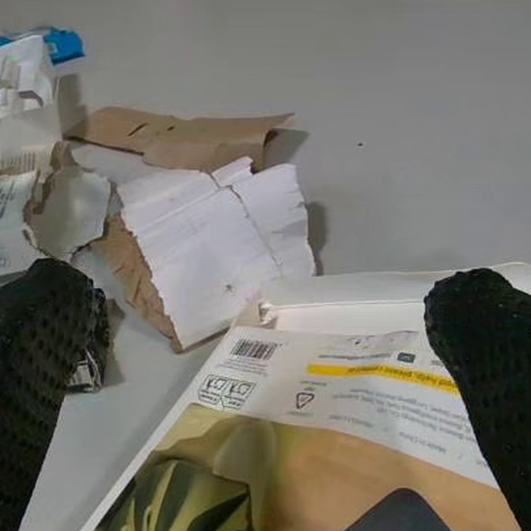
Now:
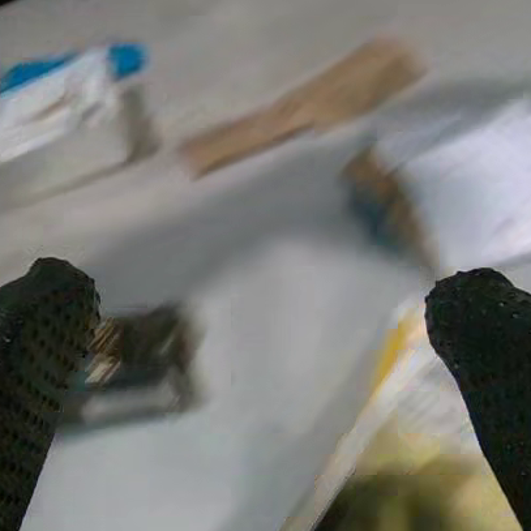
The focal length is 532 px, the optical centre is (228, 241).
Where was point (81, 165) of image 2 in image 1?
[9, 147]
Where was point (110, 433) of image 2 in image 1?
hidden
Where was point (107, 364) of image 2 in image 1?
hidden
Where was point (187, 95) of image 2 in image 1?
[123, 88]
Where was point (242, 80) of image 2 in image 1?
[178, 78]
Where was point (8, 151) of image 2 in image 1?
out of view
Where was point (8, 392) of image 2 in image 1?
on the gripper
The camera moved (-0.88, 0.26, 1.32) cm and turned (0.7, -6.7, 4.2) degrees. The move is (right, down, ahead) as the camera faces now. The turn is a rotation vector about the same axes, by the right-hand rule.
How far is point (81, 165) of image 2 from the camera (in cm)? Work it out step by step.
Match in image 1: (9, 147)
Lens distortion: small
Corrected for the turn = (9, 147) rotated by (-0.7, 6.7, -4.2) degrees = (73, 171)
Disparity in x = 73 - 81 = -8 px, too small to triangulate
Estimated depth ~ 34.6 cm
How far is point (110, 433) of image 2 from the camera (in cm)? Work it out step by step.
Match in image 1: hidden, so can't triangulate
Estimated depth ~ 19.1 cm
